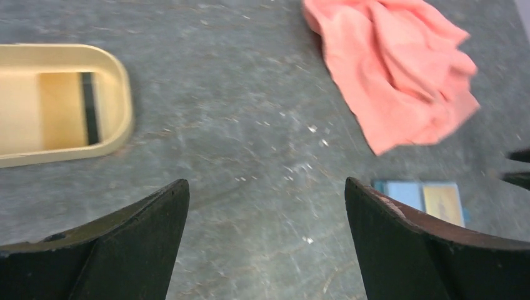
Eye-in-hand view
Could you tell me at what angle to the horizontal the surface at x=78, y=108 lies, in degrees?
1
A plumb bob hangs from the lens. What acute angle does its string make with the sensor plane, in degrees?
67
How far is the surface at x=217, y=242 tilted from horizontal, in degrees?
0
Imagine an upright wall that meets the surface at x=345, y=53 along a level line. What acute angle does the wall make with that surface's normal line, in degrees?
40
